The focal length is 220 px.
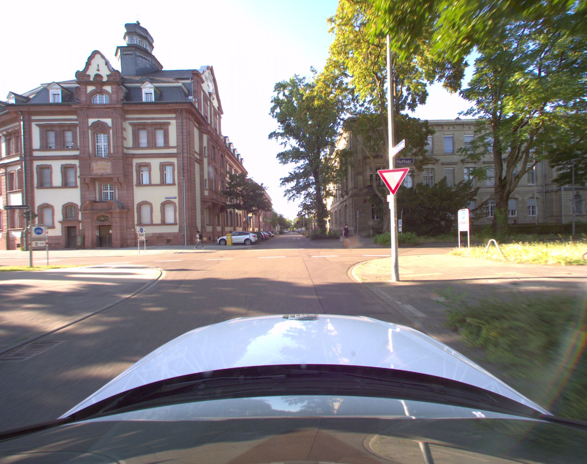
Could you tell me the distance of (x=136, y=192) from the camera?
2408cm

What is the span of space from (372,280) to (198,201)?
2503cm

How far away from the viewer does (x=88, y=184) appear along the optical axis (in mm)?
23674

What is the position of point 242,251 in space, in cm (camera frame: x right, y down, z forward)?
(-431, 159, 1719)

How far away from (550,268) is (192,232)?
85.0 feet

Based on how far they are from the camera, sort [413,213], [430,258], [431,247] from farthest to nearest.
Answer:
[413,213], [431,247], [430,258]

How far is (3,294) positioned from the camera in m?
5.65

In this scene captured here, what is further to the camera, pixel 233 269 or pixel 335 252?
pixel 335 252

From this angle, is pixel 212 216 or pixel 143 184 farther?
pixel 212 216

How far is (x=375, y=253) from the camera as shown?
13.5 meters

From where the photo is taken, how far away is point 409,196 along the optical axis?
2276 centimetres

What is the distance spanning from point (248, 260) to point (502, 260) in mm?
11038

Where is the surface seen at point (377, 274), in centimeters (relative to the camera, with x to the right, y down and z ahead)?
(269, 144, 741)

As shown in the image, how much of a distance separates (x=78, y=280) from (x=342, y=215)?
34.6 m

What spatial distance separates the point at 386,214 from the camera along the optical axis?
2025cm

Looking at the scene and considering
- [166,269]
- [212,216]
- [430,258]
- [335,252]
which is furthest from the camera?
[212,216]

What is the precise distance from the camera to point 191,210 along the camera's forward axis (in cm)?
2417

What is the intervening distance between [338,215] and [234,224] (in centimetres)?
2072

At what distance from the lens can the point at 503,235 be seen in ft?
62.8

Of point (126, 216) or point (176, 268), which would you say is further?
point (126, 216)

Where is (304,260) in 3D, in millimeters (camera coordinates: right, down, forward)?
(335, 1452, 10929)

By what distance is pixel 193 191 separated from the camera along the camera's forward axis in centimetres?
2464

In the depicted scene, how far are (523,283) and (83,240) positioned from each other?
111 feet
